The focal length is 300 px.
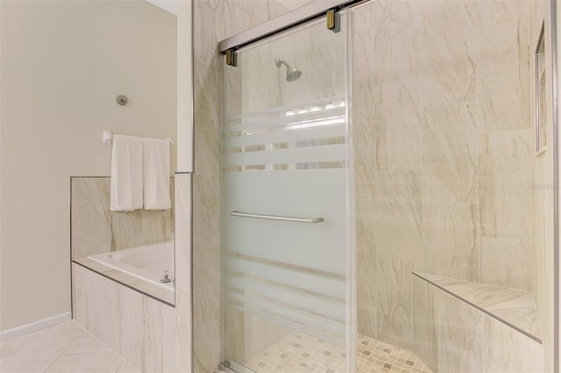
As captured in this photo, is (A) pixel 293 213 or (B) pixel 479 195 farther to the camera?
(B) pixel 479 195

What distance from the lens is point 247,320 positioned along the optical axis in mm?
1643

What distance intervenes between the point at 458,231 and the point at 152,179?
257 cm

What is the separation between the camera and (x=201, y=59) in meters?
1.61

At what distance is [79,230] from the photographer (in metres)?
2.50

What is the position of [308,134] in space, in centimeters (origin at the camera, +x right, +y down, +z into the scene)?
(13, -23, 137)

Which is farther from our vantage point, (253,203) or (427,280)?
(427,280)

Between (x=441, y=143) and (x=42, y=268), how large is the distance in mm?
3017

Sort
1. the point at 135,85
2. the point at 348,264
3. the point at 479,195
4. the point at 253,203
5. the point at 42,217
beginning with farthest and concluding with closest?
the point at 135,85 > the point at 42,217 > the point at 479,195 > the point at 253,203 > the point at 348,264

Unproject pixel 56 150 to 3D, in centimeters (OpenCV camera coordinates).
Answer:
(-175, -28, 239)

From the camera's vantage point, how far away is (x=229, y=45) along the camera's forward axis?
5.43 feet

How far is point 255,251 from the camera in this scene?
1598 mm

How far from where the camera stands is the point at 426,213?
204 cm

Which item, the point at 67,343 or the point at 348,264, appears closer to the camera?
the point at 348,264

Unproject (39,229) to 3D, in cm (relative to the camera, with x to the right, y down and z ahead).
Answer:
(-182, 33, 230)

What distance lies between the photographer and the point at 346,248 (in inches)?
50.2

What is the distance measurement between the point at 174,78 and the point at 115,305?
2275mm

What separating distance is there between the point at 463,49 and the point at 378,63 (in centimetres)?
53

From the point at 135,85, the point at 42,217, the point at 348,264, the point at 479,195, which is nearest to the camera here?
the point at 348,264

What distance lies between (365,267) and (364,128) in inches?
40.7

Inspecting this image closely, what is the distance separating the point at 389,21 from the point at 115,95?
7.74 ft

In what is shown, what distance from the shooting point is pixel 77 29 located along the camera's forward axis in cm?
251

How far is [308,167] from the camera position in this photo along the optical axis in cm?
138
